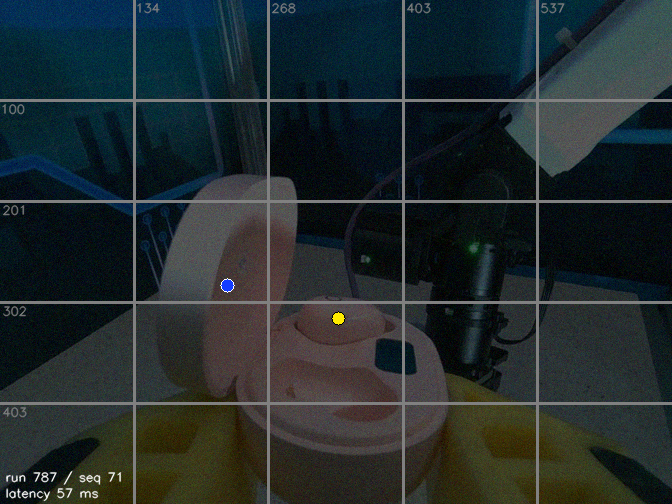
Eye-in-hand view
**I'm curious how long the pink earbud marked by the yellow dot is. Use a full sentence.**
The length of the pink earbud marked by the yellow dot is about 2.1 centimeters.

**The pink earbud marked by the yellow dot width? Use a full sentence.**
The physical width of the pink earbud marked by the yellow dot comes out to 1.1 centimeters.

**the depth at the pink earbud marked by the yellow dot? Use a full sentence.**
The distance between the camera and the pink earbud marked by the yellow dot comes out to 9.1 centimeters.

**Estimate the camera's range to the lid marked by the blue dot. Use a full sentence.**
The lid marked by the blue dot is at a depth of 7.6 centimeters.

